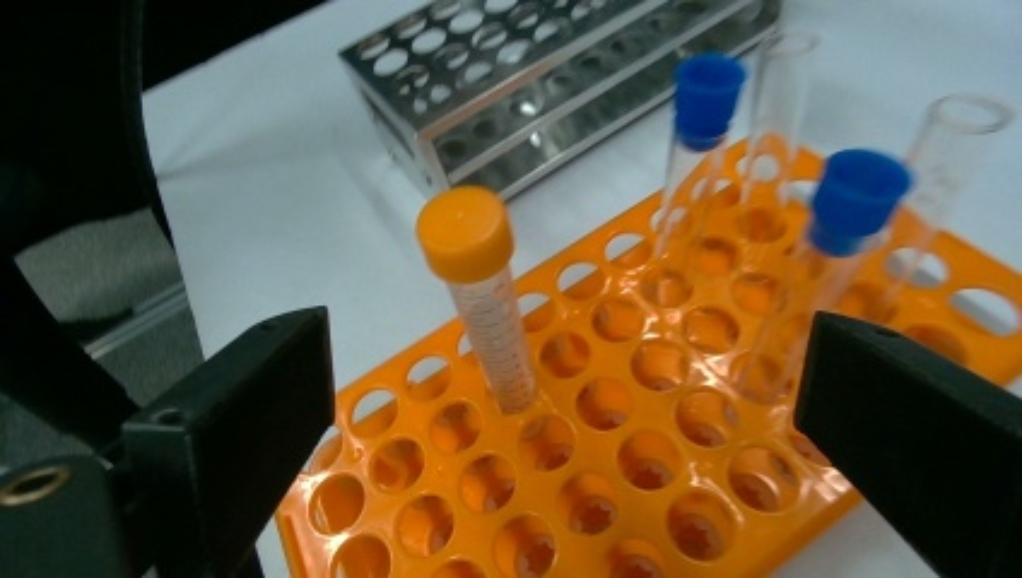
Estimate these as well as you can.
<question>If I tell a helper to swap the blue cap at pixel column 864, row 184 with the orange-capped tube, in which direction would they carry the blue cap at pixel column 864, row 184 across the image, left or right?</question>
<answer>left</answer>
<question>A lid slides in horizontally and hides the blue cap at pixel column 864, row 184 only after hiding the orange-capped tube. From which side of the image does it enter: right or left?</question>
<answer>left</answer>
